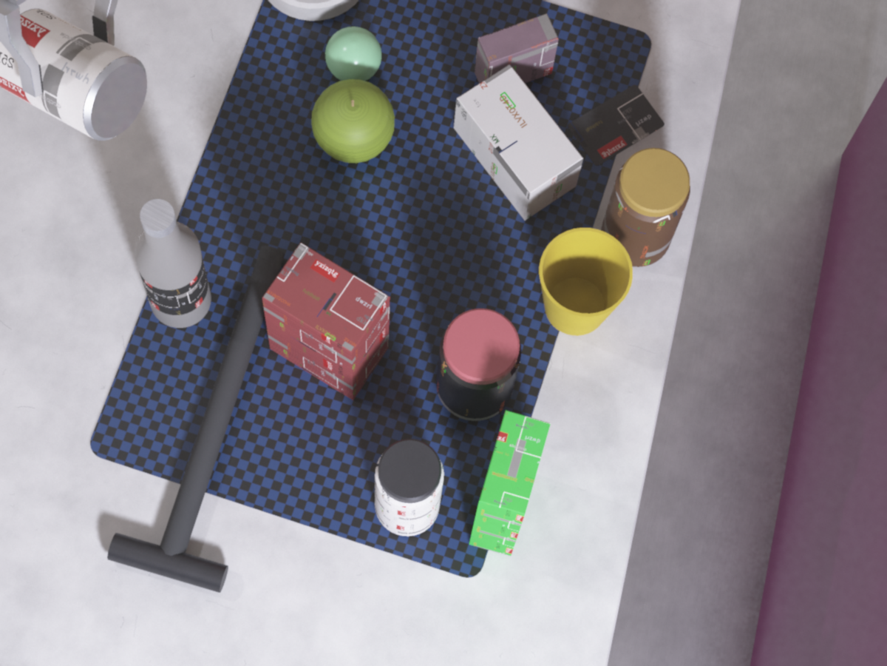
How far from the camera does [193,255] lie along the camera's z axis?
6.115 ft

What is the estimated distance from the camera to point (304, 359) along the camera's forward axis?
1.952m

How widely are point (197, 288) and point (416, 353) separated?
0.745 ft

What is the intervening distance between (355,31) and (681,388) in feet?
3.105

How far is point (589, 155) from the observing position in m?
2.067

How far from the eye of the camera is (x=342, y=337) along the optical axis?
1834 millimetres

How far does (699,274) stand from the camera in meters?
2.856

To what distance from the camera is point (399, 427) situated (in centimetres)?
197.5

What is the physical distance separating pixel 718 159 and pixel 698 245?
0.135 meters

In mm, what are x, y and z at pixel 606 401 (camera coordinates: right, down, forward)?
(159, 67, 1992)

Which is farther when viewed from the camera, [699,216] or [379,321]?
[699,216]

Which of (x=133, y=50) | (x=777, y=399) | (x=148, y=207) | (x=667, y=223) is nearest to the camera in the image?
(x=148, y=207)

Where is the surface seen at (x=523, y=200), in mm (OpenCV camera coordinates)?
(79, -130, 2007)

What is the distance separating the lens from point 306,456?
196.3cm

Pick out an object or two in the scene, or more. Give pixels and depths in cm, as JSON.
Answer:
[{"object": "can", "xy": [77, 76], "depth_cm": 163.0}]

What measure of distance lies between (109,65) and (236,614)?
56.2 cm

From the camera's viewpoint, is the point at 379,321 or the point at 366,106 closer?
the point at 379,321

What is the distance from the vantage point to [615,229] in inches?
77.54
